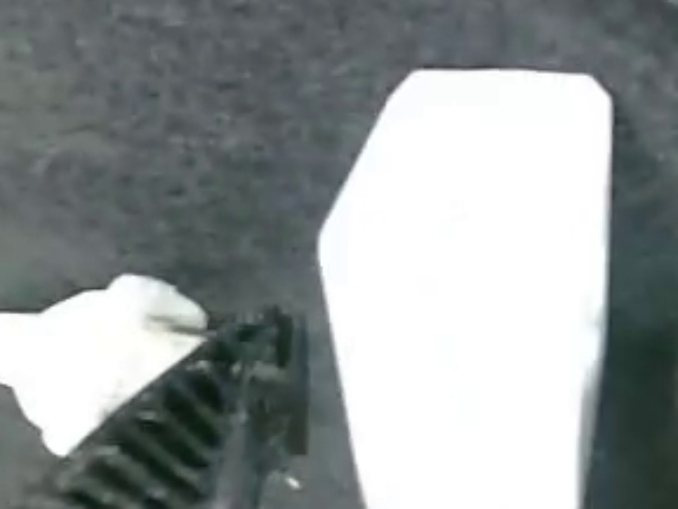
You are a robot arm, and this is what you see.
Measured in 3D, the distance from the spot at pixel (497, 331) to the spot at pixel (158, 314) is 0.06m.
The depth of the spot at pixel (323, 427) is 0.15m.
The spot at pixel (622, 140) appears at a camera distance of 0.11m.
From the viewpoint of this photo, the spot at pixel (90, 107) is 0.14m away.
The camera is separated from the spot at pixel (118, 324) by 0.15m.
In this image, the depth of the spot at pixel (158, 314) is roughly 0.15m.
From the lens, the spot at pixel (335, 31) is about 0.11m away.
